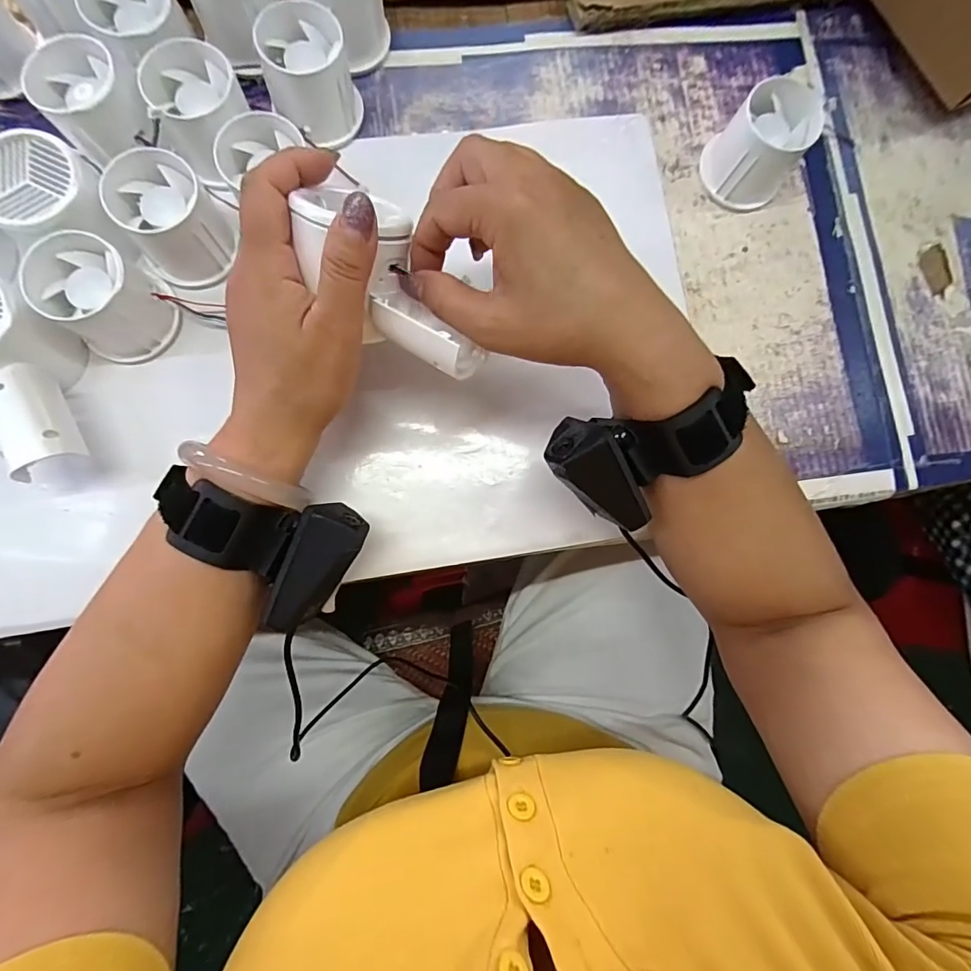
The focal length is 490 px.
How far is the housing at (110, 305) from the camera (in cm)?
28.0
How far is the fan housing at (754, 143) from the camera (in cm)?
32.0
